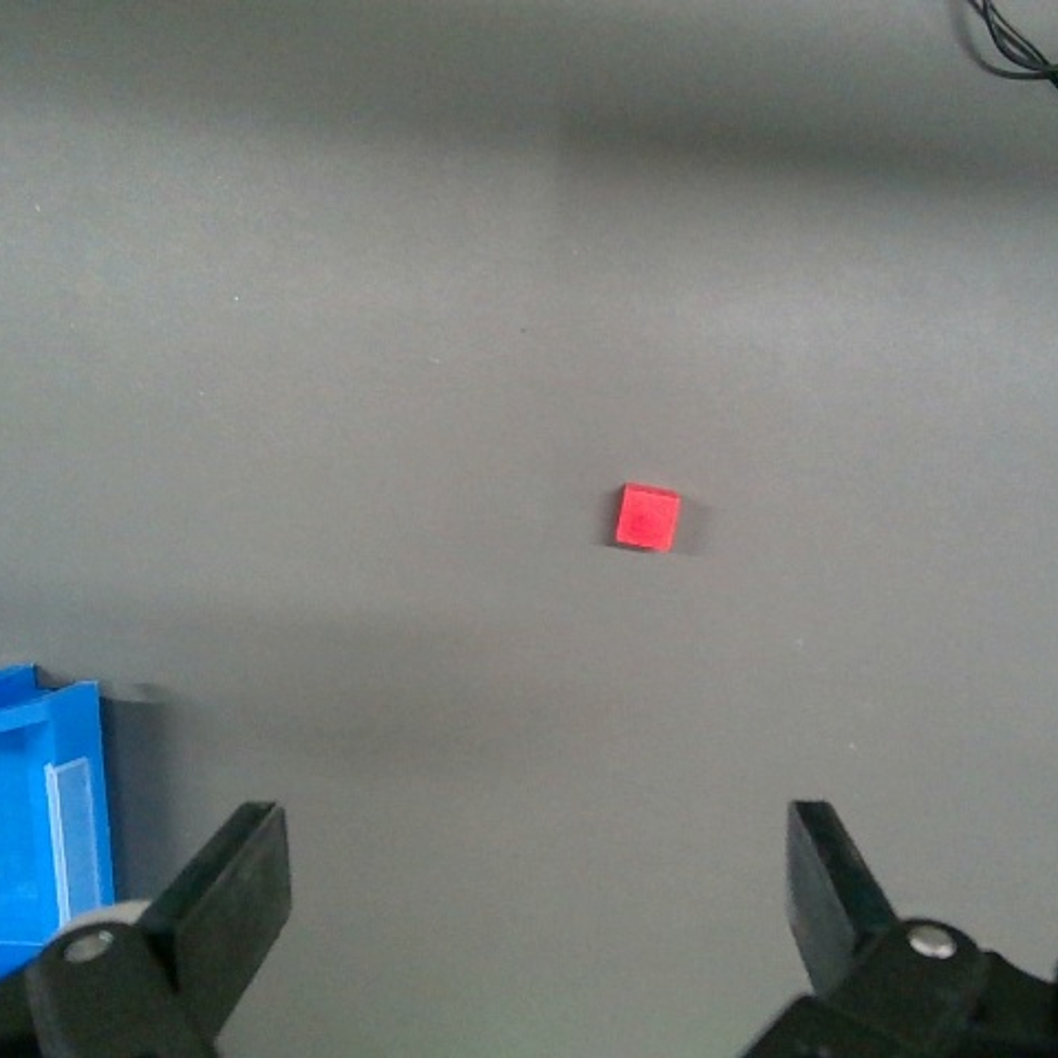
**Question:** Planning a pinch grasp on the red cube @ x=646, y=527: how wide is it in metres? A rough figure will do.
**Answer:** 0.04

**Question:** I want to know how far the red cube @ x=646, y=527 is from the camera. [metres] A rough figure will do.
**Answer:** 0.57

